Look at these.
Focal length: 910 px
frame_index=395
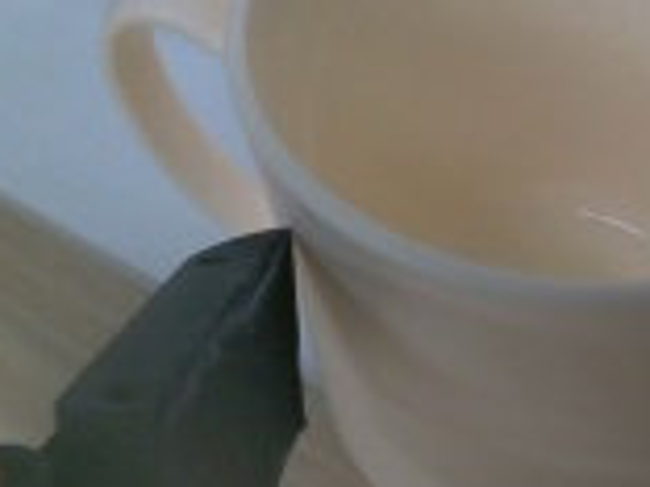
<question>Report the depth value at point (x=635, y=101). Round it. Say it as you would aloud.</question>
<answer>sixteen centimetres</answer>
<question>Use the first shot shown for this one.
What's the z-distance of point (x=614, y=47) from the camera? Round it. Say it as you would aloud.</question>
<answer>sixteen centimetres</answer>
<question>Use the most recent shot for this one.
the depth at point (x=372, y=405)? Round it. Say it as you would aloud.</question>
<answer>twelve centimetres</answer>
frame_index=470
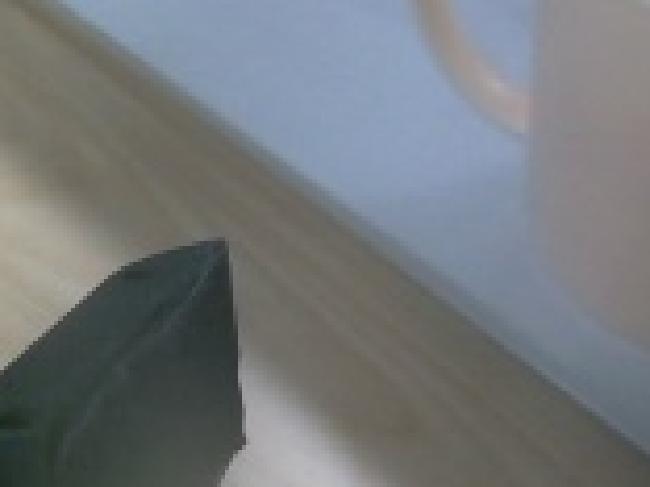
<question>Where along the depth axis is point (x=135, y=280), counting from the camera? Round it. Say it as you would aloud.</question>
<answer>nine centimetres</answer>
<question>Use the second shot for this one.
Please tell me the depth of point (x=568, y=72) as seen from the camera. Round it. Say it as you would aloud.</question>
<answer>fifteen centimetres</answer>
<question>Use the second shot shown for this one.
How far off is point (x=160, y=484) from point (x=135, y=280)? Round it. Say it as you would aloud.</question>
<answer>two centimetres</answer>
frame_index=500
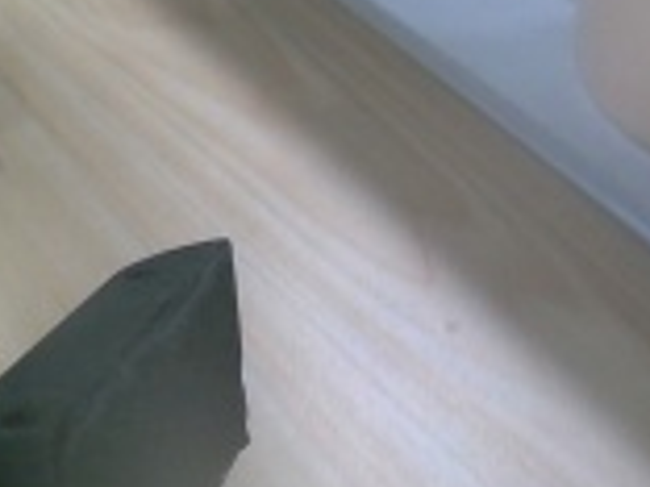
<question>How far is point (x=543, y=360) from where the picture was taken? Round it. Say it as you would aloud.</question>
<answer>twenty-one centimetres</answer>
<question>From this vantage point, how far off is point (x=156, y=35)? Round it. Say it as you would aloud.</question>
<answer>thirty-one centimetres</answer>
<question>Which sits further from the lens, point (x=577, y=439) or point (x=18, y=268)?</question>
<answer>point (x=18, y=268)</answer>
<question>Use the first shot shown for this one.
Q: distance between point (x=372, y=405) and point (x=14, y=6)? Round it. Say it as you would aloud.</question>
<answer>nineteen centimetres</answer>
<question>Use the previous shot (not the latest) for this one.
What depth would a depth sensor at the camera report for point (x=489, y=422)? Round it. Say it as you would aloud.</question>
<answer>twenty centimetres</answer>
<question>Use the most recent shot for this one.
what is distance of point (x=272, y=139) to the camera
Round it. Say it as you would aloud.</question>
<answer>twenty-seven centimetres</answer>
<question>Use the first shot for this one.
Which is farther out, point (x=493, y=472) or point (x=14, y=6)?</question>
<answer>point (x=14, y=6)</answer>
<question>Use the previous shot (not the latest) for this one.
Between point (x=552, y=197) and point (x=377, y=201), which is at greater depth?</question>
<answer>point (x=377, y=201)</answer>
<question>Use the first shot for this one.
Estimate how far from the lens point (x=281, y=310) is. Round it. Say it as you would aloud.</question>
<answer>nine centimetres</answer>
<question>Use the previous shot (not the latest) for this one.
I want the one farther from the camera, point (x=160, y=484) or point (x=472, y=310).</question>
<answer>point (x=472, y=310)</answer>
